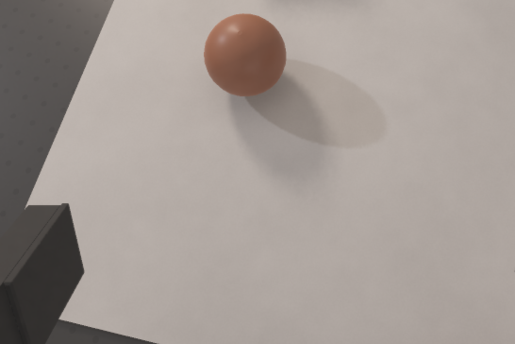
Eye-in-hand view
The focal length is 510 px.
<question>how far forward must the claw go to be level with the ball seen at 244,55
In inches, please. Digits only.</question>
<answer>6.1</answer>
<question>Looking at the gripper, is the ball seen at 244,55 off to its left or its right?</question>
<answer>left</answer>
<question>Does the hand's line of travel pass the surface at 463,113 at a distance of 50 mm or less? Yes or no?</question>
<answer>No.</answer>
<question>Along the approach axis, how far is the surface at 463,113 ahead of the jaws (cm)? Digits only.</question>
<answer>16.8</answer>
